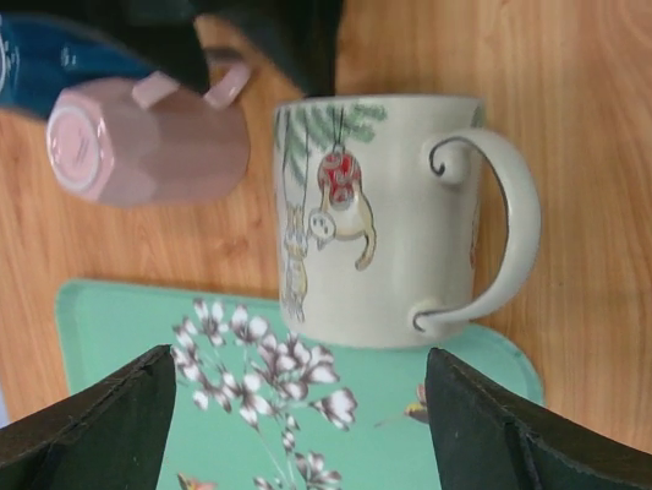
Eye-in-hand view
(1) From the camera's own point of view, is the pink mug at (146, 140) toward its left or right?
Solution: Left
(2) Coming at the pink mug at (146, 140) from the side opposite the white mug at (381, 156): is that the right or left in the camera image?
Solution: Left
